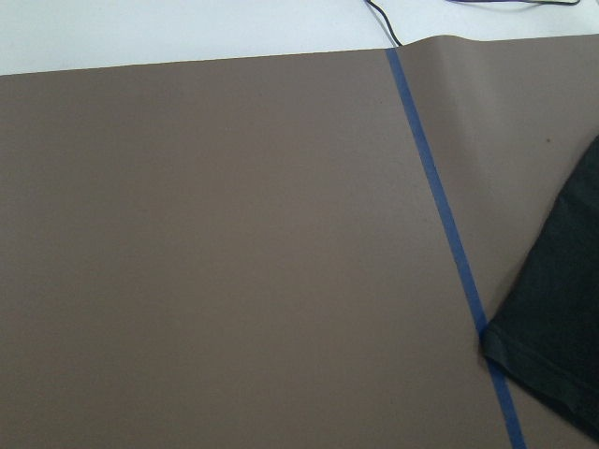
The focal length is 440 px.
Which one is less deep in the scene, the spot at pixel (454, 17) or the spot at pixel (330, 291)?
the spot at pixel (330, 291)
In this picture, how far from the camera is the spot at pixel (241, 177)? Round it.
about 35 cm
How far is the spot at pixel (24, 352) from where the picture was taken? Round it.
about 28 cm
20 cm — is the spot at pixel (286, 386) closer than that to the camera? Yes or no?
no
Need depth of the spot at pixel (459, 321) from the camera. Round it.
about 32 cm
